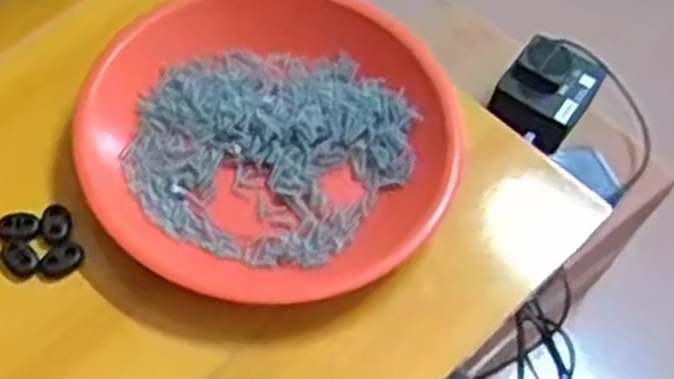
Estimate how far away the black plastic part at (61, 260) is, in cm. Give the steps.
Opposite edges: (40, 274), (82, 246)
True span ≈ 2.5 cm
Span in the image = √((82 − 40)² + (274 − 246)²) = 50 px
Focal length ≈ 930 px
Depth = focal length × true span / span in the image = 930 × 2.5 / 50 = 46.5 cm
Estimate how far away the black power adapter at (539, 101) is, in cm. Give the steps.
Opposite edges: (575, 50), (515, 131)
True span ≈ 8.7 cm
Span in the image = √((575 − 515)² + (131 − 50)²) = 101 px
Depth = focal length × true span / span in the image = 930 × 8.7 / 101 = 80.1 cm
